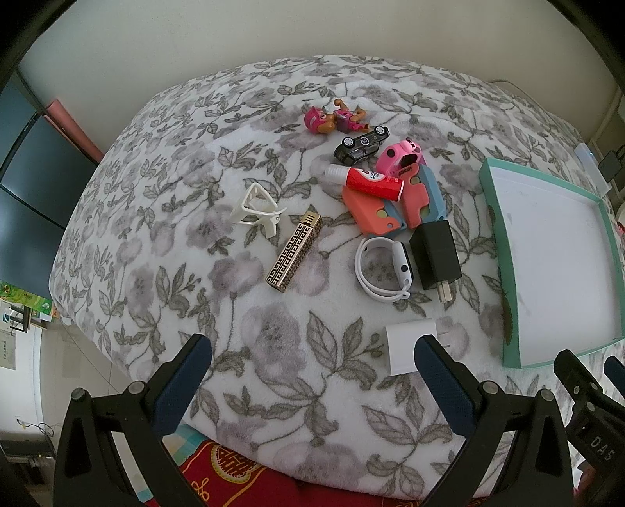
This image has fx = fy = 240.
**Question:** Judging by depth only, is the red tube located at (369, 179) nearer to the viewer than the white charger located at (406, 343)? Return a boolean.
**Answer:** false

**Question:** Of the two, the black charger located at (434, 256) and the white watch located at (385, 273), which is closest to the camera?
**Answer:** black charger

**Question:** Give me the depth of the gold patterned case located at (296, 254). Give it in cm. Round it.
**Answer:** 21

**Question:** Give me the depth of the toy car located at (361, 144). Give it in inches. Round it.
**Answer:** 9

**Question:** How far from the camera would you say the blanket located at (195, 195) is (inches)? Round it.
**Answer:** 11

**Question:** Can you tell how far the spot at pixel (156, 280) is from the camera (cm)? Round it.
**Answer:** 26

